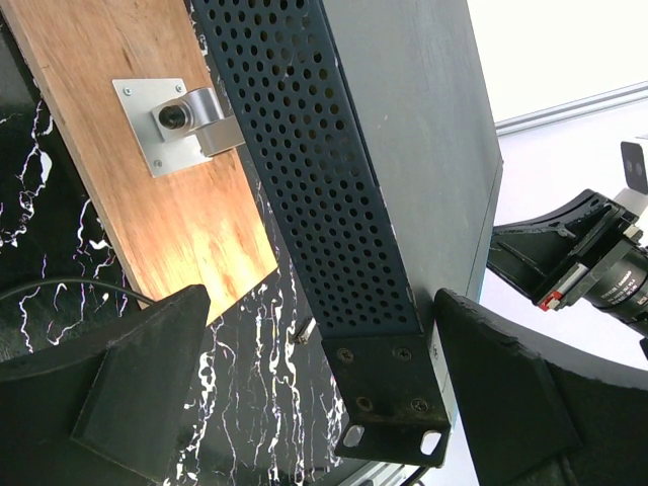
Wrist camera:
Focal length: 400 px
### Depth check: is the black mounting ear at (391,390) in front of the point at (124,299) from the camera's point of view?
yes

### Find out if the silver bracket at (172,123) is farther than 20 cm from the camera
yes

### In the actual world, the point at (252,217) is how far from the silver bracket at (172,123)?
17.7 cm

